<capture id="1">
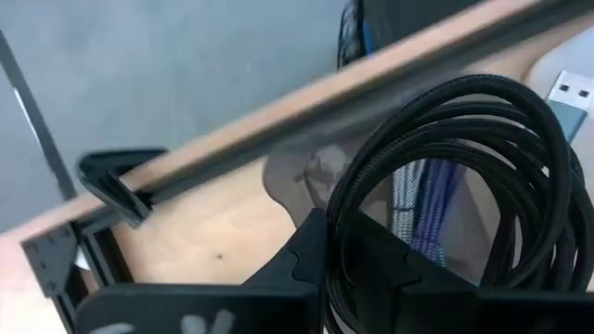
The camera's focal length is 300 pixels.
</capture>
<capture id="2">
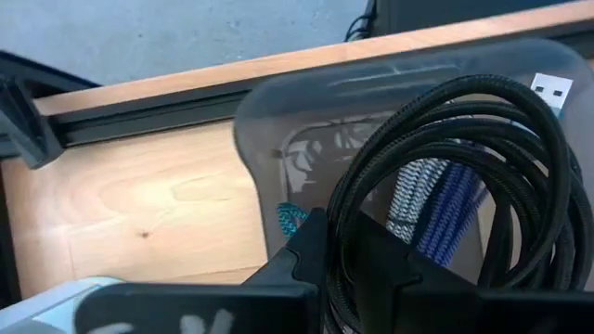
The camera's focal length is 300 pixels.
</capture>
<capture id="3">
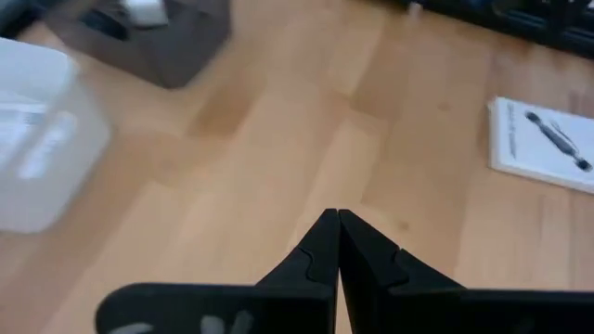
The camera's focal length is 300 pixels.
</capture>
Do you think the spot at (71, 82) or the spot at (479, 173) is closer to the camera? The spot at (71, 82)
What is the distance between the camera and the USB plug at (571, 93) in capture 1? ~20.6 centimetres
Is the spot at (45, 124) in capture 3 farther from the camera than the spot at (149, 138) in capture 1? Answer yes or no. No
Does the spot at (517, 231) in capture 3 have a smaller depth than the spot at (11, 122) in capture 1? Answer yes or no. Yes
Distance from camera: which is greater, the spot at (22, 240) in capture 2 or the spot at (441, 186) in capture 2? The spot at (22, 240) in capture 2
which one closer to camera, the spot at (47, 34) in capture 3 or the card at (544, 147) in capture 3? The card at (544, 147) in capture 3
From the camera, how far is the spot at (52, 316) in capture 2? ~17.5 centimetres
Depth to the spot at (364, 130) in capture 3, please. ~31.6 centimetres
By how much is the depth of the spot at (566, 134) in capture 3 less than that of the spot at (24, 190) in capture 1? 87.1 centimetres
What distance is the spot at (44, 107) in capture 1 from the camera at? ~113.9 centimetres
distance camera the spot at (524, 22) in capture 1 ~20.9 centimetres
